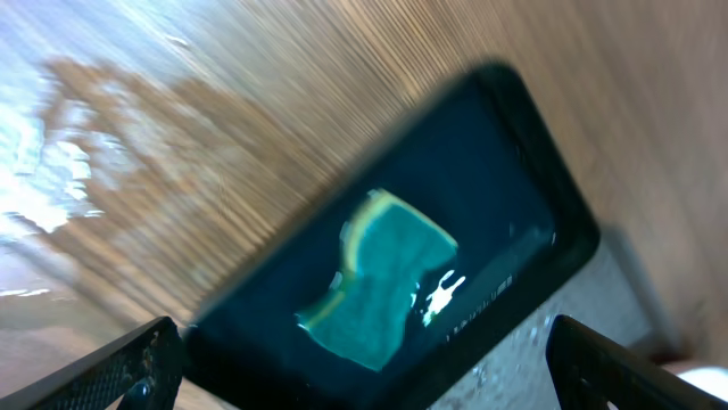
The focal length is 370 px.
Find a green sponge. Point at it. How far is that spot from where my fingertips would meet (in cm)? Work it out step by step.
Where the fingertips would meet: pixel (360, 336), depth ≈ 9.5 cm
Green sponge: pixel (398, 246), depth ≈ 24.2 cm
Ahead = object depth - fingertip depth = 24.2 - 9.5 = 14.7 cm
Right of the fingertips ≈ 2.3 cm
Down from the fingertips ≈ -0.7 cm
Total distance = sqrt(ahead^2 + right^2 + down^2) = sqrt(14.7^2 + 2.3^2 + (-0.7)^2) = 14.9 cm
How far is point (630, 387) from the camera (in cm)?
6.6
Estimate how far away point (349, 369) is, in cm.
29.7
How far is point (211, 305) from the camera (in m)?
0.250
